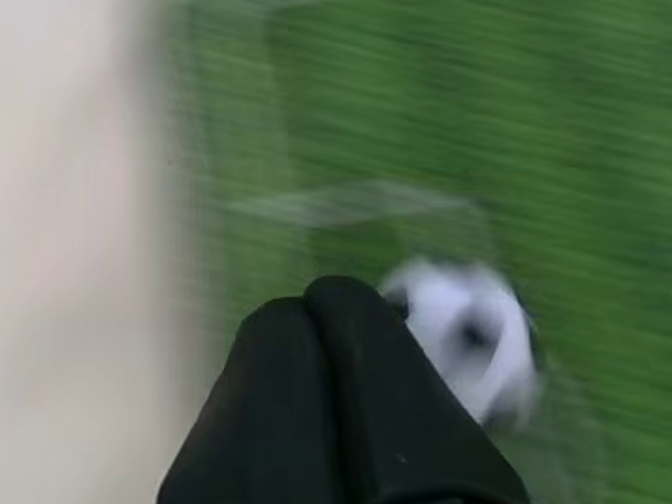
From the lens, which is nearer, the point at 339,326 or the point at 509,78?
the point at 339,326

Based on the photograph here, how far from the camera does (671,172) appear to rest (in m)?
0.147

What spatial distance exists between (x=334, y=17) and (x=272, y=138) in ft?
0.110

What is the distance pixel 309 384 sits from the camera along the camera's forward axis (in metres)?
0.071

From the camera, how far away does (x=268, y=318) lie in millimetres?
83

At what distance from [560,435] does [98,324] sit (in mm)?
79

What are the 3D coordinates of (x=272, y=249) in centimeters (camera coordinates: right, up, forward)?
(-1.2, 0.1, 13.3)

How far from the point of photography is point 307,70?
0.151 metres

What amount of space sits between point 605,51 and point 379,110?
50 mm

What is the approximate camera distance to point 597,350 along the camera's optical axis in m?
0.130

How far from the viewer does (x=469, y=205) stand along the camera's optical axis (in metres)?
0.141

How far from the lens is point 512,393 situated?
11.5 cm

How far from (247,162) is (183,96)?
2.0 cm

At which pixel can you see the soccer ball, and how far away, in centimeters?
(465,331), 10.9 centimeters

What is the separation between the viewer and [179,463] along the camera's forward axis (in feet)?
0.217

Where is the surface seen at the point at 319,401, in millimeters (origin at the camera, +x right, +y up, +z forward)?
(-2, -14, 70)

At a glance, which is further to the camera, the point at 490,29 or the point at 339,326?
the point at 490,29
